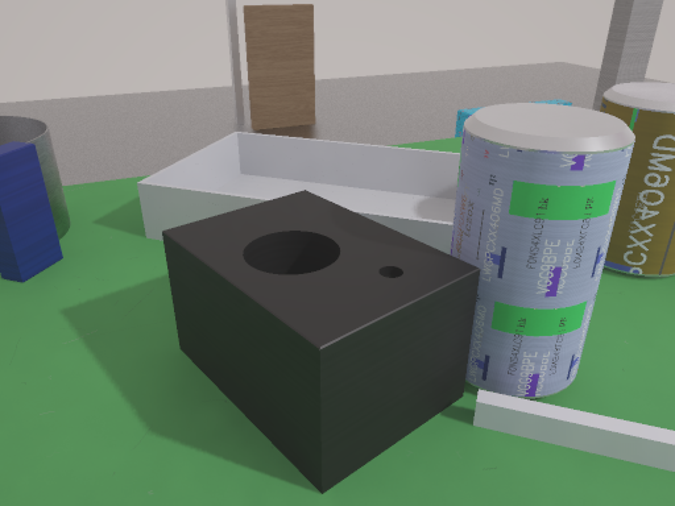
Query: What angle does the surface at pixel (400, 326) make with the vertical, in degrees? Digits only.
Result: 0
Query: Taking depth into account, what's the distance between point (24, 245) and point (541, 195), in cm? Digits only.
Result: 30.3
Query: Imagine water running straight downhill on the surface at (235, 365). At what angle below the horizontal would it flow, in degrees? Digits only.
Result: 90
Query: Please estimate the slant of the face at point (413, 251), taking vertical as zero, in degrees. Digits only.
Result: 90
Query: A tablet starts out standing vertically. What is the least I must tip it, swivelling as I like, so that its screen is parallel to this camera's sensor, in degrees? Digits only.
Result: 27
